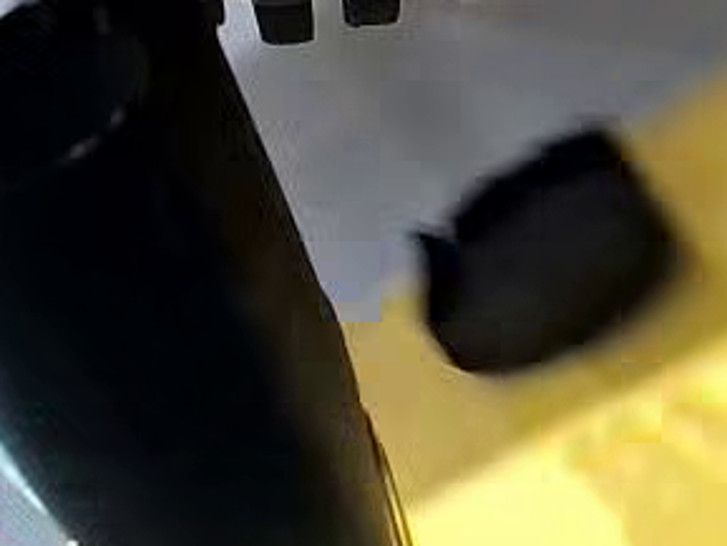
How far is the point at column 64, row 512 from where the picture was taken, in metres? Answer: roughly 0.07 meters
Check whether the distance from the camera to the point at column 220, row 262 is below 0.046 meters. Answer: no
How far does the point at column 64, row 512 sit from the point at column 134, row 406, in metres? Answer: roughly 0.02 meters
Now find how far the point at column 318, row 454 is from the point at column 220, row 262. Report lengths in metres. Answer: roughly 0.03 meters
please estimate depth for the point at column 134, row 406
Report lengths in metres. Answer: roughly 0.06 meters
How far from the point at column 277, row 398 is the point at column 182, row 544, in metres? Answer: roughly 0.02 meters
In this photo, does the point at column 318, row 454 lie less than 0.05 meters from the point the shot was taken from? Answer: no
